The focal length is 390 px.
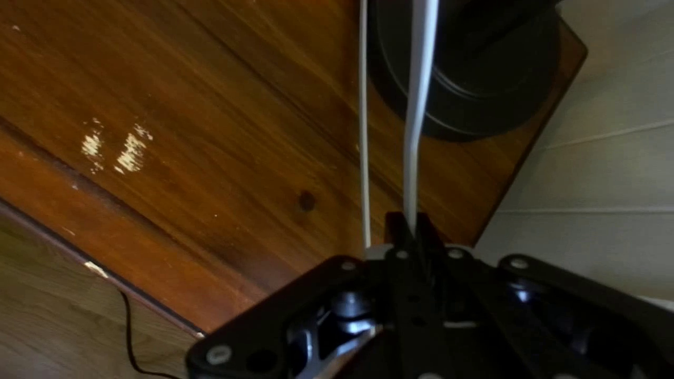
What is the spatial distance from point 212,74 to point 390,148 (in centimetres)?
13.5

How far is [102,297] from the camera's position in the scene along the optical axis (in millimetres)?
677

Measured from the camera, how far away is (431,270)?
0.14 metres

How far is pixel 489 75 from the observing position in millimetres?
284

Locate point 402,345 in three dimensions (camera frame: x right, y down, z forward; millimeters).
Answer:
(13, 31, 77)

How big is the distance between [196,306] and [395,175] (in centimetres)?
16.4

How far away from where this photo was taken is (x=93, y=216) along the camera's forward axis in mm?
222

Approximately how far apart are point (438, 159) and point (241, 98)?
158 millimetres

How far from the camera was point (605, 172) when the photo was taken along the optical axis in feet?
1.04

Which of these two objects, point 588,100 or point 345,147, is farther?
point 588,100

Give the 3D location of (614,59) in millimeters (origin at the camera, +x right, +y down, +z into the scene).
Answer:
(275, -133, 386)

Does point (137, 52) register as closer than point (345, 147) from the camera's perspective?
Yes

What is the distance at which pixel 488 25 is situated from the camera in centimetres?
23.5

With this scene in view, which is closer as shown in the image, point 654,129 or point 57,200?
point 57,200

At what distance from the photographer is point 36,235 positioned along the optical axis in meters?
0.21

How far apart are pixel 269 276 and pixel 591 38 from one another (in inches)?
17.23

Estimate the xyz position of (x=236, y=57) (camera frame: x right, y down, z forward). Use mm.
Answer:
(-69, -90, 256)

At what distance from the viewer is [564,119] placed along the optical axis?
397 millimetres

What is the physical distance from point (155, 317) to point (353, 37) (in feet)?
2.11

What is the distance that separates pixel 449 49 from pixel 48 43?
0.25m

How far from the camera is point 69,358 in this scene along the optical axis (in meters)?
0.66

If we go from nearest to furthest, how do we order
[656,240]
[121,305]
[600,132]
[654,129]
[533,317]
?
[533,317] → [656,240] → [654,129] → [600,132] → [121,305]

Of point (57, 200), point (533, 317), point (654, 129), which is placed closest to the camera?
point (533, 317)
